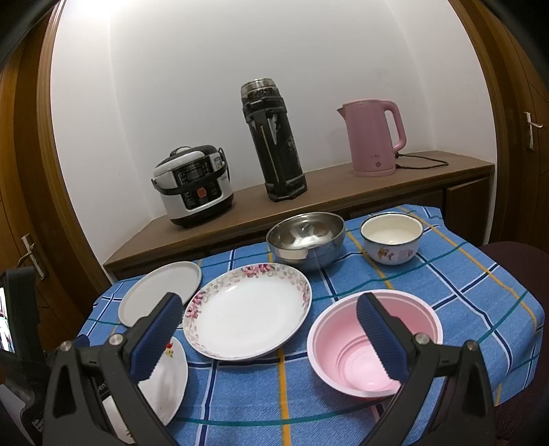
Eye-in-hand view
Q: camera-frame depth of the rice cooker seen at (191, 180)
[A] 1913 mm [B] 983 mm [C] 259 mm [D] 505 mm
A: [D] 505 mm
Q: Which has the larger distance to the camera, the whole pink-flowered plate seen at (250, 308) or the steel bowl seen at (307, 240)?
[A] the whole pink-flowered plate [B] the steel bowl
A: [B] the steel bowl
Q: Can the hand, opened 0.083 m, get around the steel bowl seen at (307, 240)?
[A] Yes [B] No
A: [B] No
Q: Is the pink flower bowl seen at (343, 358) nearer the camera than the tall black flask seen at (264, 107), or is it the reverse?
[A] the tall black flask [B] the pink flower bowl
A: [B] the pink flower bowl
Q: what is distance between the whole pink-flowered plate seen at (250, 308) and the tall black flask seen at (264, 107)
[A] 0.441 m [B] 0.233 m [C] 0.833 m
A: [A] 0.441 m
